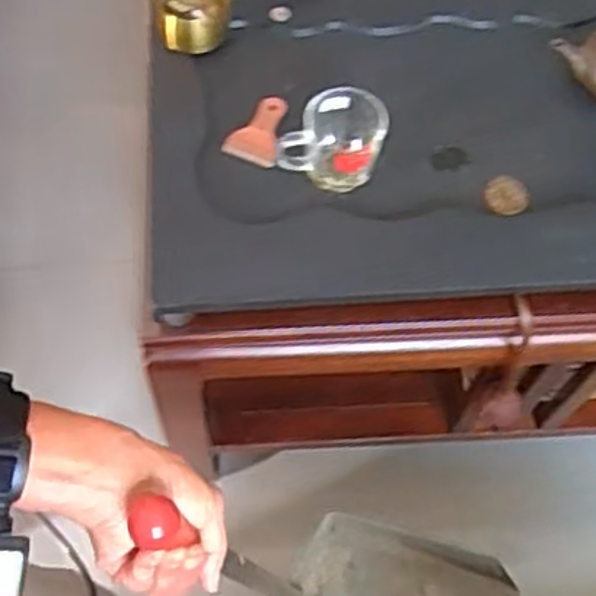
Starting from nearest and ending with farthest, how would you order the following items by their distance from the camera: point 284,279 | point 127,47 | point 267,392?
point 284,279 < point 267,392 < point 127,47

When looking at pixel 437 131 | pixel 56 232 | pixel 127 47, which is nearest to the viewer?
pixel 437 131

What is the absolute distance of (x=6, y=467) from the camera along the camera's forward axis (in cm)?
43.4

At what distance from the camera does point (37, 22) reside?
167.5cm

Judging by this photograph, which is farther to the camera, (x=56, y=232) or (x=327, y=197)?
(x=56, y=232)

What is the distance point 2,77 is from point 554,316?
1179 mm

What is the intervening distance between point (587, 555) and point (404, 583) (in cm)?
48.7

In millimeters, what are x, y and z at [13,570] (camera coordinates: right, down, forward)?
(-141, 134, 448)

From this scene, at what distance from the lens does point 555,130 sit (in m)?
0.860

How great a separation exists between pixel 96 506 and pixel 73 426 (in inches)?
1.75

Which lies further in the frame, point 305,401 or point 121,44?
point 121,44

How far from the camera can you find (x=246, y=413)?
3.688ft

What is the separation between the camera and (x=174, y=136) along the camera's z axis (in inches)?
34.65

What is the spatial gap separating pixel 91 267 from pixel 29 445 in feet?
3.145

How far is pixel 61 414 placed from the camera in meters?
0.467

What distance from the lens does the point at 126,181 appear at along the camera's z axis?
58.35 inches

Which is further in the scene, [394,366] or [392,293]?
[394,366]

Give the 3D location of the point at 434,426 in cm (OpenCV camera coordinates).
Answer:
(18.2, 16.9, 118.9)

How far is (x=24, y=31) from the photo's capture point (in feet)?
5.404

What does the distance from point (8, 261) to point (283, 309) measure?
0.756 m

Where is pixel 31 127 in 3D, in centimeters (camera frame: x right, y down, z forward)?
(-48.3, -30.8, 156.1)

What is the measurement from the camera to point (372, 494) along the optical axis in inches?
50.82

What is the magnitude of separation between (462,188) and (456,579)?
17.97 inches
